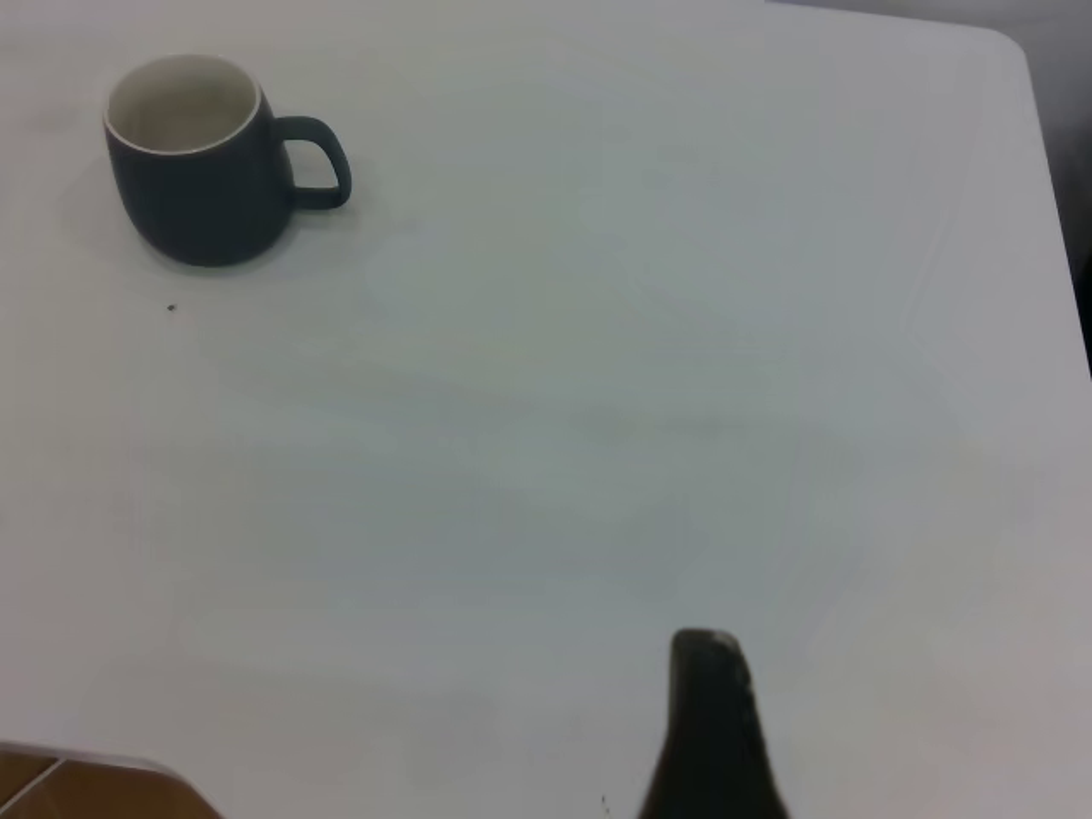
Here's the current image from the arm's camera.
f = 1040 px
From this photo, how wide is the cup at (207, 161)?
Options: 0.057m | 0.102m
0.102m
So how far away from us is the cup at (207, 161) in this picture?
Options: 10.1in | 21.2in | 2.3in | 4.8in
21.2in
